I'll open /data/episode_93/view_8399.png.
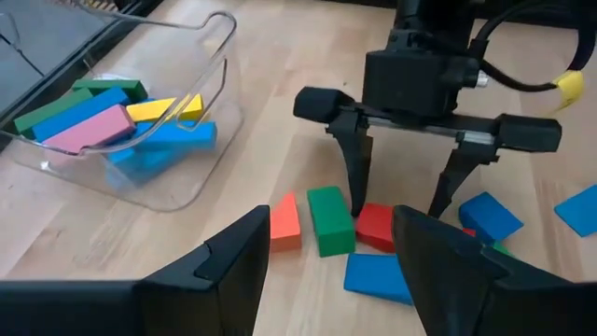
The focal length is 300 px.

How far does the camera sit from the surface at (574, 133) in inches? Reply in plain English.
It's roughly 12.4 in from the lens.
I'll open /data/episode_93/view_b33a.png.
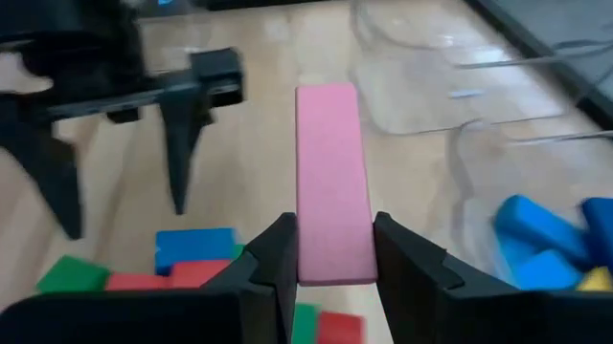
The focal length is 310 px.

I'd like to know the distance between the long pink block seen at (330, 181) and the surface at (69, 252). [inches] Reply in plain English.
The distance is about 10.1 in.
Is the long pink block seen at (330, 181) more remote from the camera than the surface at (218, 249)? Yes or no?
No.
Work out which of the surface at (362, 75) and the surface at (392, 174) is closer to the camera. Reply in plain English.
The surface at (392, 174).
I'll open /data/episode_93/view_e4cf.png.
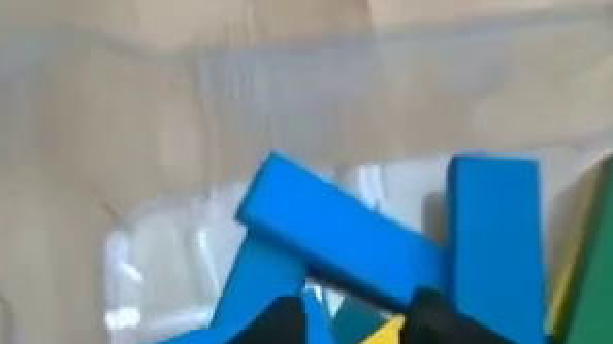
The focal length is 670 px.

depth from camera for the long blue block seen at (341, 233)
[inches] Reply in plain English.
It's about 8.7 in away.
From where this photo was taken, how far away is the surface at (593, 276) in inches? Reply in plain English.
Estimated at 8.7 in.
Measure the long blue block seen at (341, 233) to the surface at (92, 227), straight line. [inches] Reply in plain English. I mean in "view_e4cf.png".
roughly 3.9 in
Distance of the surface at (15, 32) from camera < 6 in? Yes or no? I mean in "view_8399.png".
No.
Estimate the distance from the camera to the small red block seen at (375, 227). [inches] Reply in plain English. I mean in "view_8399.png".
Maybe 9.3 in.
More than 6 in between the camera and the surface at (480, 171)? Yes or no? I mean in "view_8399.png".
Yes.
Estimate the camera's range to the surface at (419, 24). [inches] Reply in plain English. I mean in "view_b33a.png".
Estimated at 19.3 in.
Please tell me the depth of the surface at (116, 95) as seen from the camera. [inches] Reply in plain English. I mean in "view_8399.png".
I'd estimate 12.5 in.
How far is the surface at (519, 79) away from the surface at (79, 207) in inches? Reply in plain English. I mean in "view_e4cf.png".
About 7.2 in apart.
